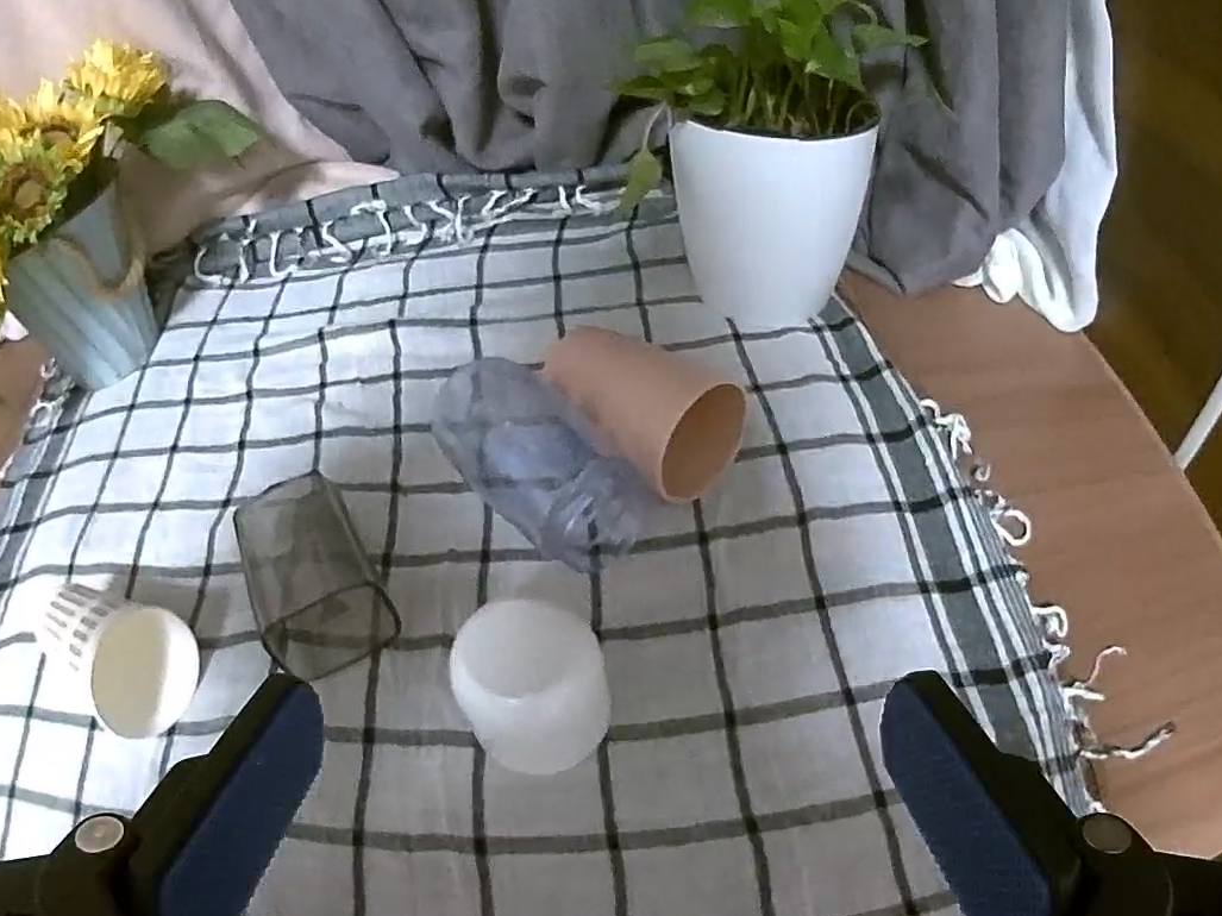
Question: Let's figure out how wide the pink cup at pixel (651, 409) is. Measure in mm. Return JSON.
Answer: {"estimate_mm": 63}

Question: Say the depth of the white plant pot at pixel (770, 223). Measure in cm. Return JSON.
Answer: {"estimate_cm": 43}

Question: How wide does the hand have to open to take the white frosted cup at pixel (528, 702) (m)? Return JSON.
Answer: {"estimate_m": 0.06}

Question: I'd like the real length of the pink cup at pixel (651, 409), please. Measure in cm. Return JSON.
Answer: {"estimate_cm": 12}

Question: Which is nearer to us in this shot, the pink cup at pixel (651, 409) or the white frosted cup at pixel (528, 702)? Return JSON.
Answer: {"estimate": "white frosted cup"}

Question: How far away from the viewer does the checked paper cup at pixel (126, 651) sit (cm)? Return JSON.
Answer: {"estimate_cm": 30}

